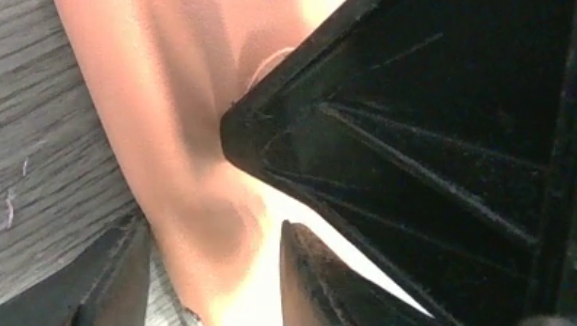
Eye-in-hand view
- what's the real distance the spot at [220, 143] to the spot at [376, 214]
A: 1.8 cm B: 4.6 cm C: 1.1 cm D: 2.8 cm
- B: 4.6 cm
- is the spot at [271, 92] nearer to camera compared to the spot at [220, 143]
A: Yes B: No
- A: Yes
- How far into the scene is the spot at [372, 121], counting from the camera?
A: 5.6 cm B: 10.9 cm
- B: 10.9 cm
- Length of the straight line joining the spot at [66, 166] and the spot at [206, 31]?
A: 6.6 cm B: 2.8 cm C: 1.8 cm D: 4.3 cm
- D: 4.3 cm
- The spot at [271, 92] from the spot at [372, 121], distance?
A: 2.4 cm B: 3.6 cm
- A: 2.4 cm
- Range to the spot at [324, 315]?
A: 2.0 cm B: 9.0 cm C: 1.0 cm D: 4.3 cm
- B: 9.0 cm
- Estimate how far from the lens the spot at [66, 166] is.
A: 4.2 cm B: 7.5 cm C: 13.5 cm
- C: 13.5 cm
